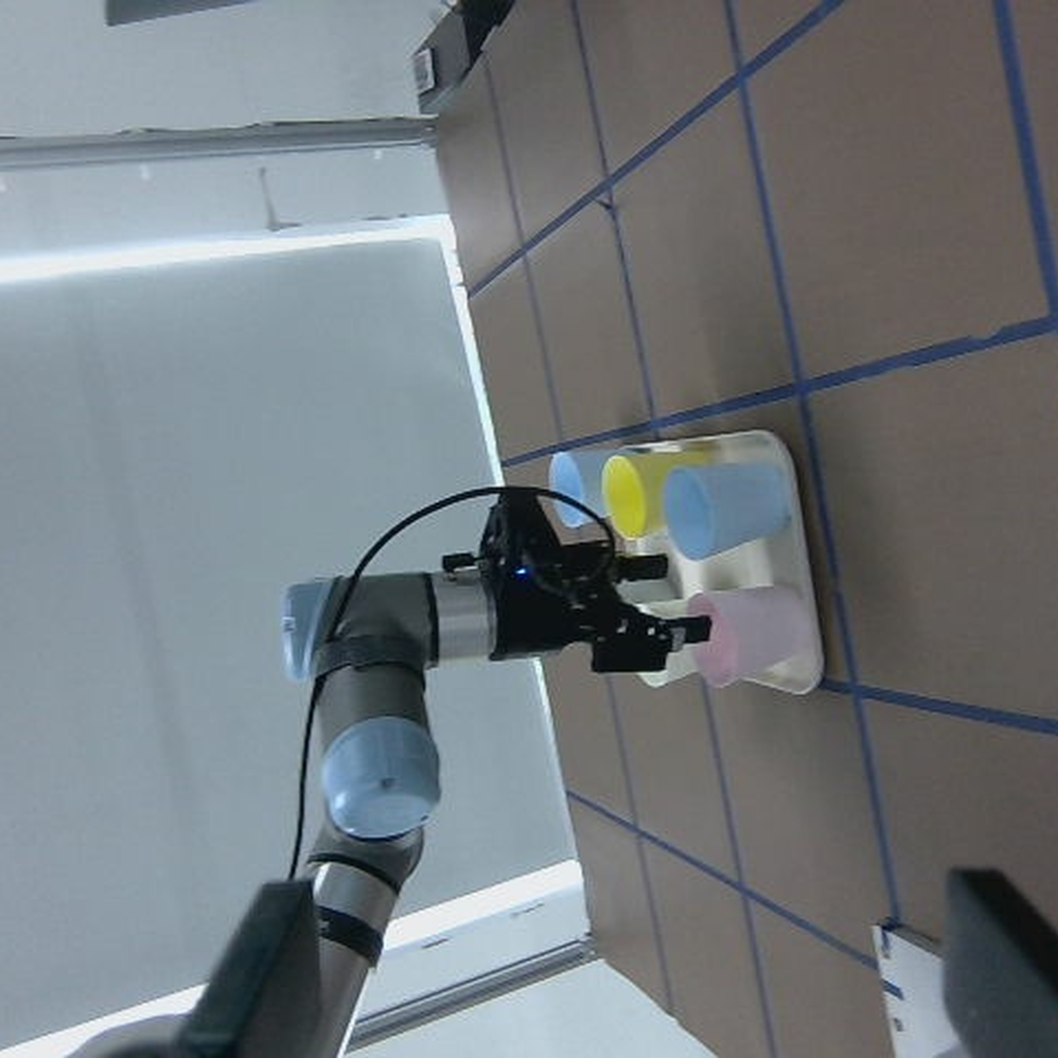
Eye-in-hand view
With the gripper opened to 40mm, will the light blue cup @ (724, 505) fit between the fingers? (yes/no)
No.

